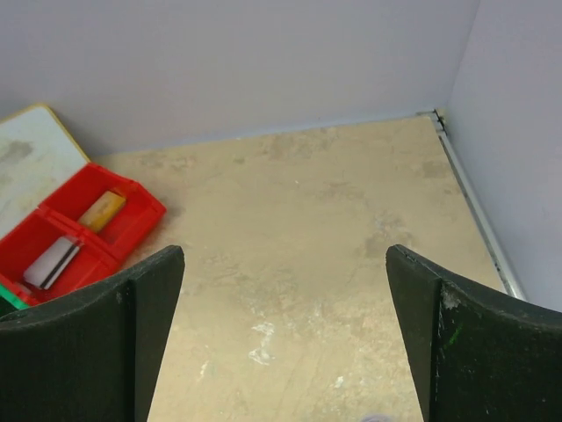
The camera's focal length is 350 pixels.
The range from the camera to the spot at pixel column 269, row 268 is 0.560 metres.
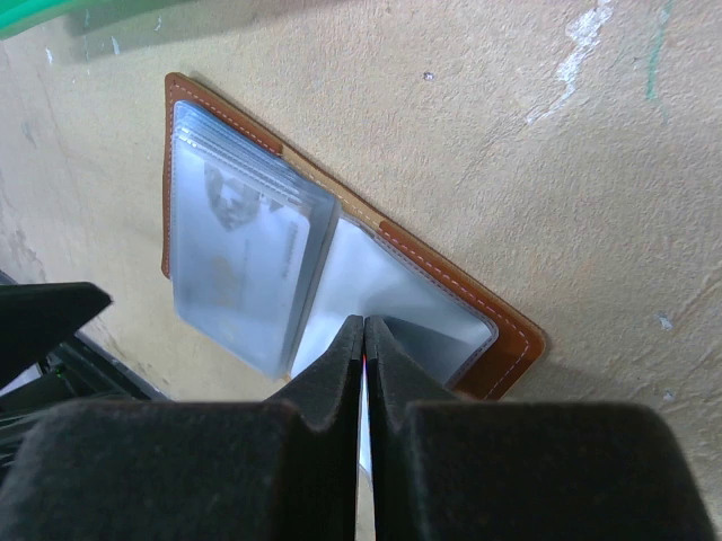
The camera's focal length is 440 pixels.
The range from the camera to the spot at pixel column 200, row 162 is 0.153 metres.
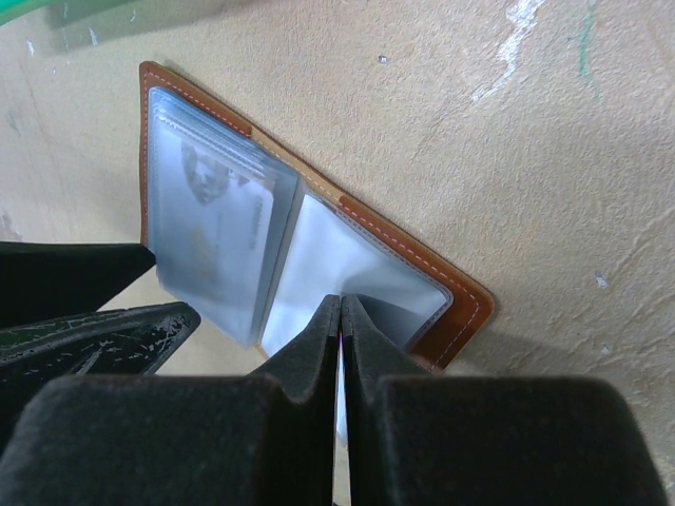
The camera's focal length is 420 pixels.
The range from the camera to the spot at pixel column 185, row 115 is 0.152 metres.
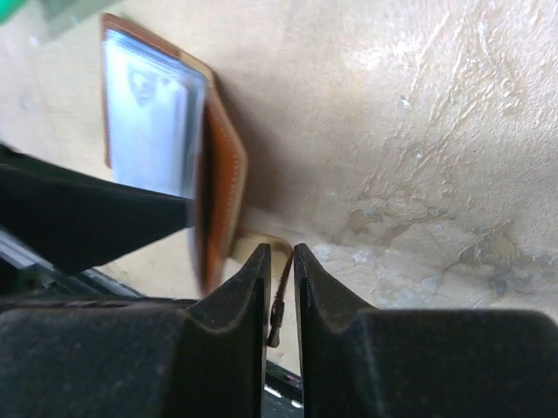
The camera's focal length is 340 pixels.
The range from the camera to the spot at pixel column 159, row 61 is 0.169 metres.
